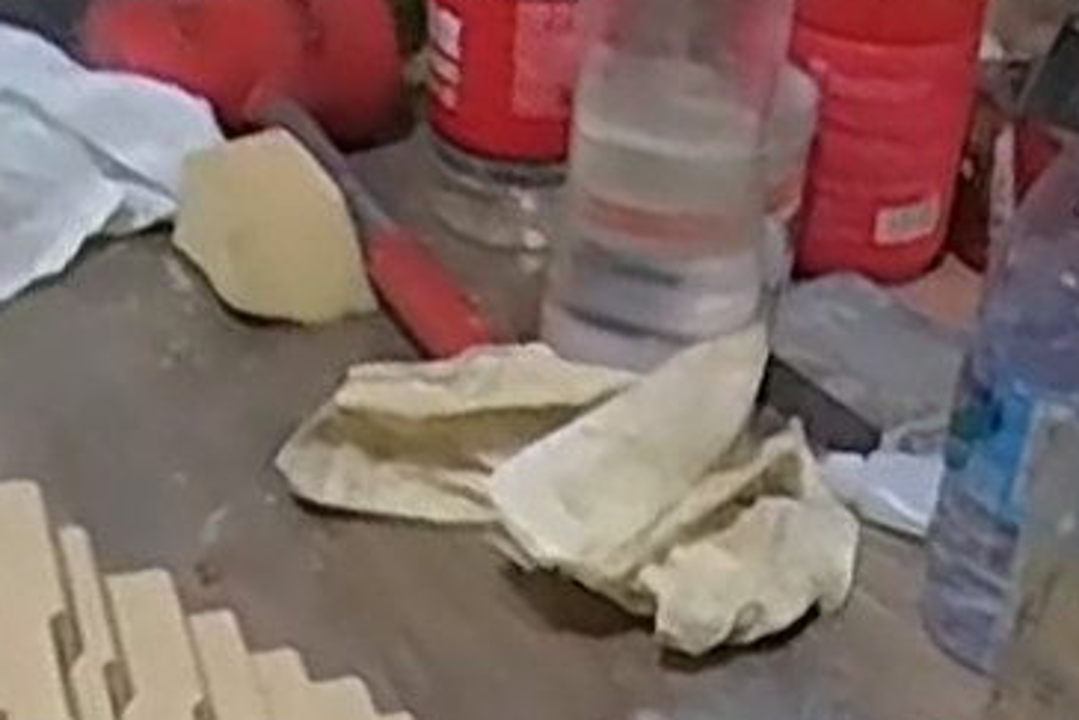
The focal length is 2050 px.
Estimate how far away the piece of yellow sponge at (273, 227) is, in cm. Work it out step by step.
Endpoints: (171, 237), (358, 237)
Real size ≈ 7.6 cm
Apparent size = 358 − 171 = 187 px
Distance = focal length × real size ÷ apparent size = 2050 × 7.6 ÷ 187 = 83.3 cm
